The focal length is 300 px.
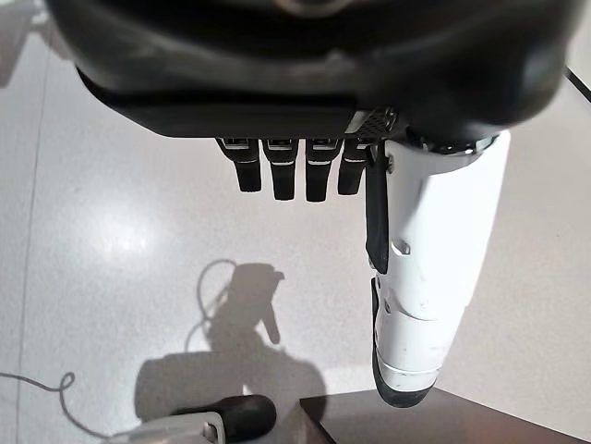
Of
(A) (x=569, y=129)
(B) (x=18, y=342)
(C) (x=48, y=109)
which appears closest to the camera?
(B) (x=18, y=342)

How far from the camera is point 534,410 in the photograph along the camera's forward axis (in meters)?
0.592

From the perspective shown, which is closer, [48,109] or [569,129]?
[48,109]

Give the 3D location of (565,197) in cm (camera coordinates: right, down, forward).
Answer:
(76.3, -6.0, 87.0)

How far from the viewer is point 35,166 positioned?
0.609m

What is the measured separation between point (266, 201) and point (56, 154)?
44.6 centimetres

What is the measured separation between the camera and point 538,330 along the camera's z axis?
0.671 m

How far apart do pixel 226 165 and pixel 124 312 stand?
14.38 inches

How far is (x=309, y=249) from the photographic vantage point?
658 millimetres

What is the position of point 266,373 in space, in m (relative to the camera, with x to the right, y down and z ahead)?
(-0.066, 0.275, 0.533)

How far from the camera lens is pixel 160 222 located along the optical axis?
2.021 ft

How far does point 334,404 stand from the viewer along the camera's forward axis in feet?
1.691

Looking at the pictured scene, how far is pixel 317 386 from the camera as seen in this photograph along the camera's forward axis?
53.9 cm

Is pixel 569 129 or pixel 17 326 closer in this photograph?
pixel 17 326

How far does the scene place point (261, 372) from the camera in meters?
0.532

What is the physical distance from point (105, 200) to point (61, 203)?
0.253 feet

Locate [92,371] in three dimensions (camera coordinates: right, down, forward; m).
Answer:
(-0.342, 0.249, 0.487)

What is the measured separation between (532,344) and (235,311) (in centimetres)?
64.3

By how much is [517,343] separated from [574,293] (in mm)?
237

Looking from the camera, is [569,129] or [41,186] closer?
[41,186]

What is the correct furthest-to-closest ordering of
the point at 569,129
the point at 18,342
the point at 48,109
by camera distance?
the point at 569,129, the point at 48,109, the point at 18,342

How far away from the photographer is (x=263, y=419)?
497 mm

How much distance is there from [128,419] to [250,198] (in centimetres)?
44.5
